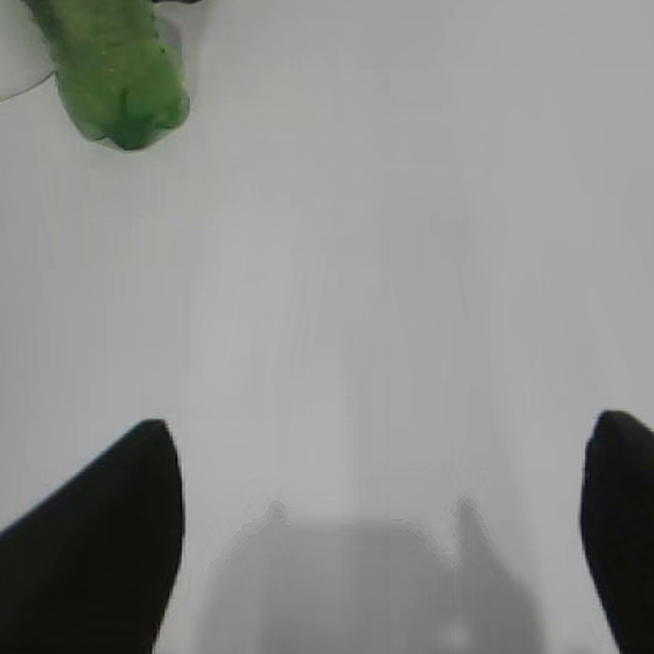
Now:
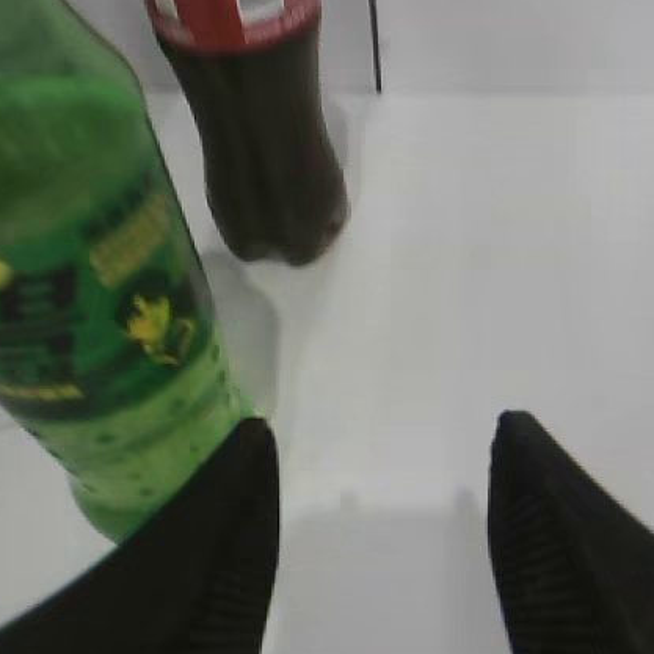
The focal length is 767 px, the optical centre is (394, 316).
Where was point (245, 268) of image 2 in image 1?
[152, 8]
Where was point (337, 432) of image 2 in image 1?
[226, 85]
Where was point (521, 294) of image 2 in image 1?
[344, 8]
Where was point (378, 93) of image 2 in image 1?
out of view
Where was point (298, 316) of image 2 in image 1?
[193, 30]
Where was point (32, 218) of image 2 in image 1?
out of view
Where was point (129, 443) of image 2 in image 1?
[98, 16]
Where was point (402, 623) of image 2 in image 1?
[274, 164]
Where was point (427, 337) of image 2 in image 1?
[282, 35]
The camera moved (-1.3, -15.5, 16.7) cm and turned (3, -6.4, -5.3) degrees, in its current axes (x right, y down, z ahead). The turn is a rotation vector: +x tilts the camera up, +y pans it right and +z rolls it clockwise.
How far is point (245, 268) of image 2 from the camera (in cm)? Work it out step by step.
Match in image 1: (152, 8)
Lens distortion: small
Corrected for the turn = (152, 8) rotated by (-3, 6.4, 5.3) degrees = (273, 45)
Parallax in y = 45 - 268 = -223 px
Pixels from centre = 45 - 316 = -271 px
Depth = (focal length * move down - pixels from centre * move ahead) / parallax = (767 * (-15.5) - (-271) * 16.7) / (-223) = (-11888.5 - (-4525.7)) / (-223) = -7362.8 / (-223) = 33.0 cm
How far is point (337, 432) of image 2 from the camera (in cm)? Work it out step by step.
Match in image 1: (226, 85)
Lens distortion: small
Corrected for the turn = (226, 85) rotated by (-3, 6.4, 5.3) degrees = (335, 121)
Parallax in y = 121 - 432 = -311 px
Pixels from centre = 121 - 316 = -195 px
Depth = (focal length * move down - pixels from centre * move ahead) / parallax = (767 * (-15.5) - (-195) * 16.7) / (-311) = (-11888.5 - (-3256.5)) / (-311) = -8632 / (-311) = 27.8 cm
